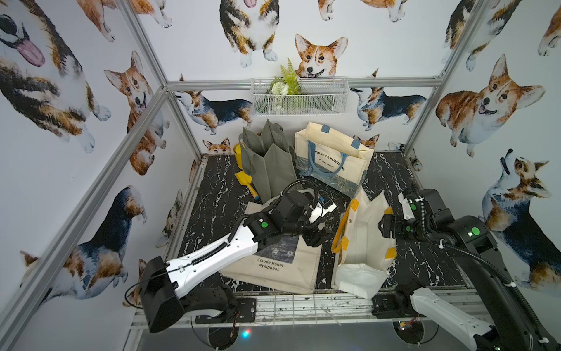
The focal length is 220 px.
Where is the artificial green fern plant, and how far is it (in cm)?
(288, 84), 83.4 cm
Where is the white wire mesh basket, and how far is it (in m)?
(318, 96), 0.860 m
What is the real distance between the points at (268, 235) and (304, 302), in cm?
42.5
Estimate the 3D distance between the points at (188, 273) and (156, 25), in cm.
85.5
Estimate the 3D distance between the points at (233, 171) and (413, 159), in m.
1.001
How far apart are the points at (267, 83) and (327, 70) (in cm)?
26.3
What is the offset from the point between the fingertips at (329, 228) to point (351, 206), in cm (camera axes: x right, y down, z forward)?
8.8, -6.0, 6.5
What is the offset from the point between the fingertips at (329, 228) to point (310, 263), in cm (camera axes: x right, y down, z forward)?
-5.3, 16.8, 13.3
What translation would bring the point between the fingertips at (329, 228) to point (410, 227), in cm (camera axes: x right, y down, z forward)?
18.8, -3.6, -13.3
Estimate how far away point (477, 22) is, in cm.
76.9
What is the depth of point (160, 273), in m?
0.413
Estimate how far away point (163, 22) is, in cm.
77.6
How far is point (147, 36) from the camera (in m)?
0.807
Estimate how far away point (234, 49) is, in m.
0.854
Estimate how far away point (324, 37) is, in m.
0.831
